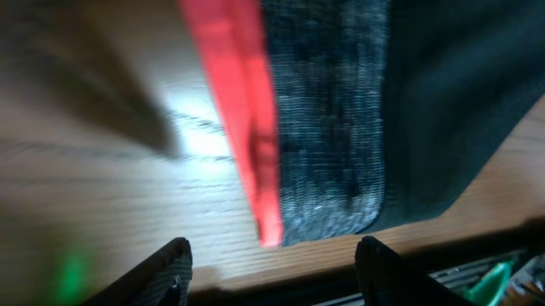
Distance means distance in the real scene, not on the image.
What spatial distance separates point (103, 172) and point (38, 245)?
0.162 ft

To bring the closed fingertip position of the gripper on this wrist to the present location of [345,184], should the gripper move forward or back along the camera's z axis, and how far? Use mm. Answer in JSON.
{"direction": "forward", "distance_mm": 26}

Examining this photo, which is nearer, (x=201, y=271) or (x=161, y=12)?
(x=161, y=12)

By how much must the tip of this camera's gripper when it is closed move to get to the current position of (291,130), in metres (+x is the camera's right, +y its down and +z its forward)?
(0.008, -0.043, 0.012)

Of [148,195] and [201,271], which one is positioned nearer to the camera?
[148,195]

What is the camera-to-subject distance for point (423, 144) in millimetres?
143

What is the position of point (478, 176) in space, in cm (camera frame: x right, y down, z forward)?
(14.6, 1.7, 19.7)

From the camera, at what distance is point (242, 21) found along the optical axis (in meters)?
0.09

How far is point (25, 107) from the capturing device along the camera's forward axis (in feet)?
0.28

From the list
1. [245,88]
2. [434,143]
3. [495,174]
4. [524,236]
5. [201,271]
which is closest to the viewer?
[245,88]

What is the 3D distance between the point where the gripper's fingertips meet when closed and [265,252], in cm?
8.5

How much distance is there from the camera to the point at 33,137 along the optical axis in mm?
91

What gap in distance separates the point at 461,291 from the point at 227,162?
31.2 cm

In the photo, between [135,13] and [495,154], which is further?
[495,154]

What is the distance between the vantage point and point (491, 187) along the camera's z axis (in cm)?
21.4

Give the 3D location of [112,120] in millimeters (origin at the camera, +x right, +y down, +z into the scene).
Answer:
(-56, -12, 95)

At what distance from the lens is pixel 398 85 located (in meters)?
0.12

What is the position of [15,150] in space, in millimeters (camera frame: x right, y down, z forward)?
(-86, -1, 91)

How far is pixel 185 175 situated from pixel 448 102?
132 millimetres

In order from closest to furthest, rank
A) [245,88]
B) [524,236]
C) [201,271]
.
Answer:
[245,88] → [201,271] → [524,236]

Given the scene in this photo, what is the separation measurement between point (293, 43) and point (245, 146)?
0.04 metres

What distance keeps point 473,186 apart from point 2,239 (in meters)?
0.28

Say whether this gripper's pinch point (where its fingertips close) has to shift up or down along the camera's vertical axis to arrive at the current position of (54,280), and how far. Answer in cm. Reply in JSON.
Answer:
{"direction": "down", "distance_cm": 2.9}

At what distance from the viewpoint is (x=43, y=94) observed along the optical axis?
0.08m

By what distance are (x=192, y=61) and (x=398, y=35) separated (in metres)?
0.08

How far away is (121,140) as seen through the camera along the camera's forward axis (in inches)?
3.97

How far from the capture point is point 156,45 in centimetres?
8.5
